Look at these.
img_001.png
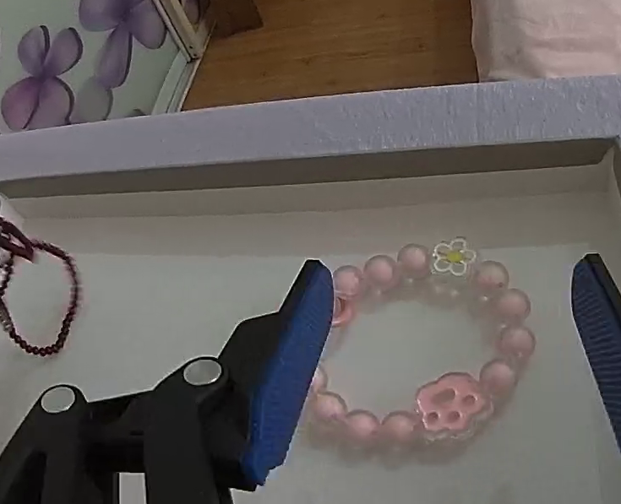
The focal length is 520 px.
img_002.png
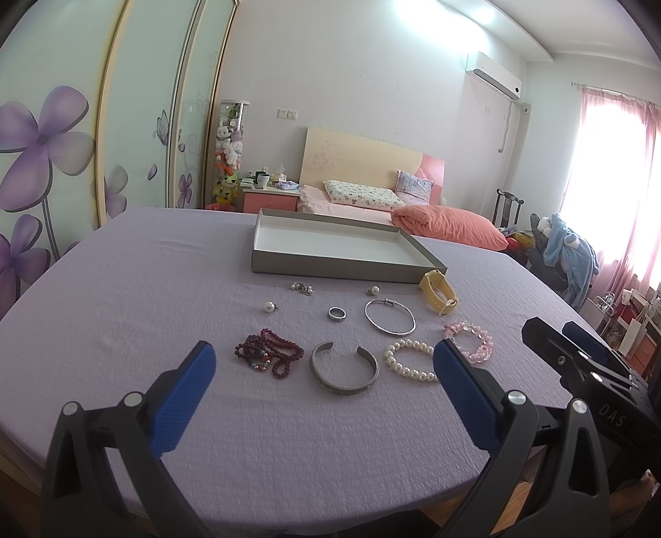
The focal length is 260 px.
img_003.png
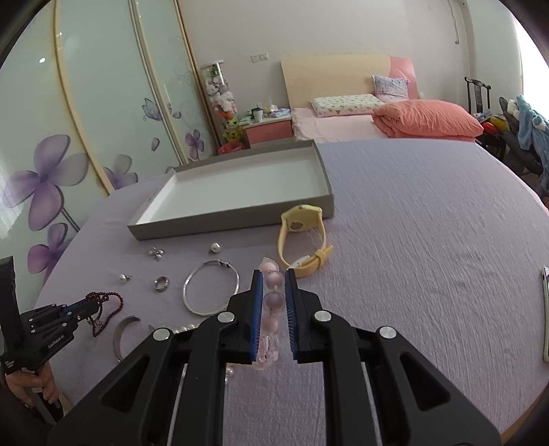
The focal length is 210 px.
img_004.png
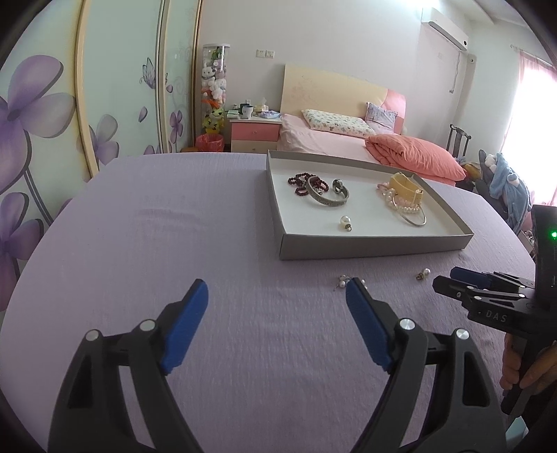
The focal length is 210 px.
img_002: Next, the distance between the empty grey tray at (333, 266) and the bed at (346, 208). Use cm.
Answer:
161.0 cm
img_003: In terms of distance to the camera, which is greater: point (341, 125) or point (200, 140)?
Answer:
point (200, 140)
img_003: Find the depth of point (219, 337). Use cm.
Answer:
6.2 cm
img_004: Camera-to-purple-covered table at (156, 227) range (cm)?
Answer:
22.3 cm
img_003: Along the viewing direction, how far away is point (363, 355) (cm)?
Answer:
5.8 cm
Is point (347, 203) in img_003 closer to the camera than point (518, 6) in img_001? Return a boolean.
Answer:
true
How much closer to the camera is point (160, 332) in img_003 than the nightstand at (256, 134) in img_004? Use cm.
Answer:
173.7 cm
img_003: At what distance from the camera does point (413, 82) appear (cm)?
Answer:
155.8 cm
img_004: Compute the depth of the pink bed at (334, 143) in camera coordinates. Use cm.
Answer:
148.6 cm
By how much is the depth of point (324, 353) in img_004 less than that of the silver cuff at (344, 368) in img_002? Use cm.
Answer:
10.0 cm
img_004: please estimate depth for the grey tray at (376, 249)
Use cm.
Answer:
21.6 cm
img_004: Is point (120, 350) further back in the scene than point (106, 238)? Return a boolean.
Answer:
false
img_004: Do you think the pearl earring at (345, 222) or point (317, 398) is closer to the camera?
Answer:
point (317, 398)
